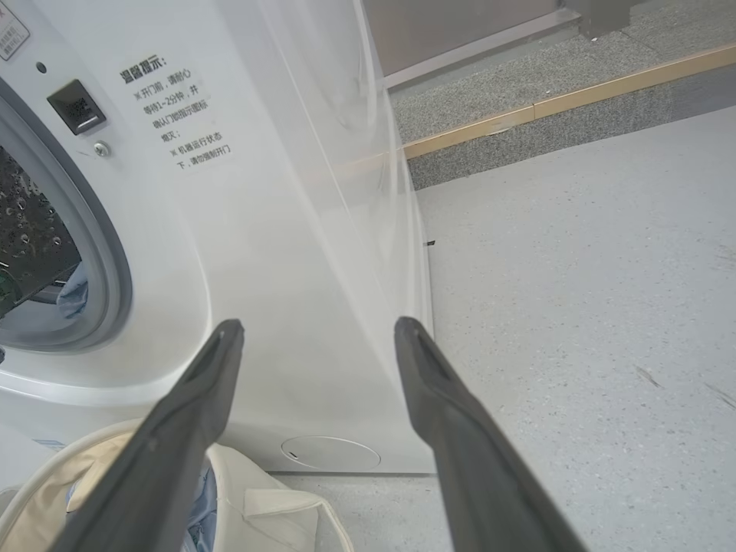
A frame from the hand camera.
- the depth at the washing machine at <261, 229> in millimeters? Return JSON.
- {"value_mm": 197}
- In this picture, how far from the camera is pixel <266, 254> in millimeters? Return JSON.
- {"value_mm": 209}
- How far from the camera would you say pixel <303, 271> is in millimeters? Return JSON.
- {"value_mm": 217}
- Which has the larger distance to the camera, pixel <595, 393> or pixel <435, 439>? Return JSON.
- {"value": "pixel <595, 393>"}
